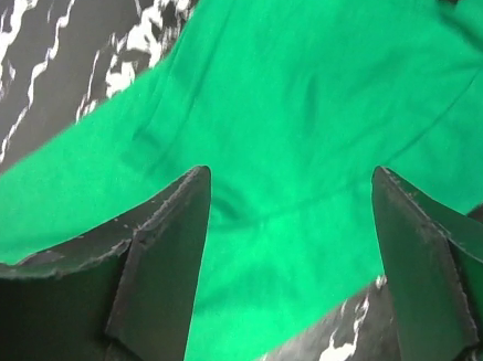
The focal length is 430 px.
<question>For the green cloth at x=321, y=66, what's the left/right correction for the gripper (cm)?</question>
<answer>right 1.8 cm</answer>
<question>What distance along the pointing axis separates the jaws from the green cloth (cm)?</question>
<answer>approx. 10.8 cm</answer>
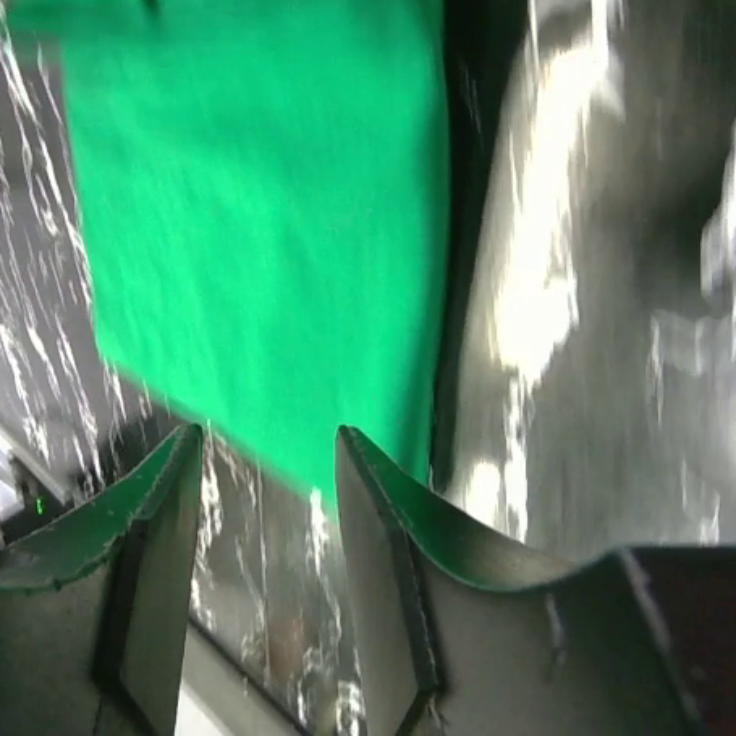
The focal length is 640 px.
<question>For the green cloth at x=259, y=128, what's the left/right correction for the gripper (cm)?</question>
<answer>left 0.3 cm</answer>
<question>What distance along the pointing axis separates the jaws from the green cloth (cm)?</question>
<answer>approx. 10.7 cm</answer>
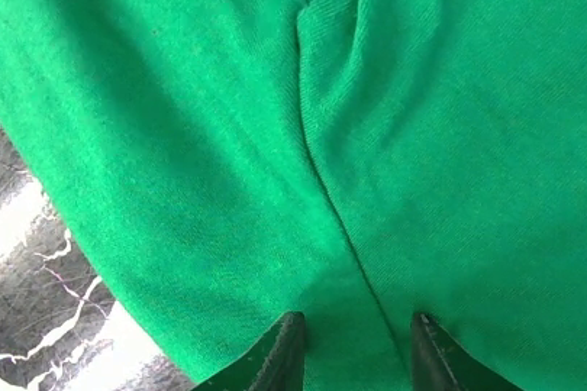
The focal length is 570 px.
<question>For the green cloth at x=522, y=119, what's the left/right correction for the gripper (cm)?</question>
<answer>right 3.8 cm</answer>
<question>What distance along the pointing axis separates the jaws from the green cloth (cm)?</question>
<answer>approx. 2.5 cm</answer>
